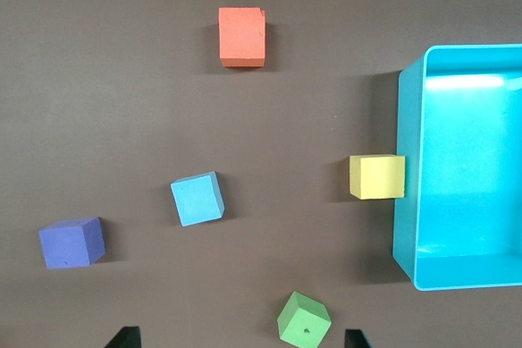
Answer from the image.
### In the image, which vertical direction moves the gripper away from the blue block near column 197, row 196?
down

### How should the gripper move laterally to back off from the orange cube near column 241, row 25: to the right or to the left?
right

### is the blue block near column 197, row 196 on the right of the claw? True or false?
false

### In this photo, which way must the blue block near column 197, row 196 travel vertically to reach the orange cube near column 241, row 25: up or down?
up

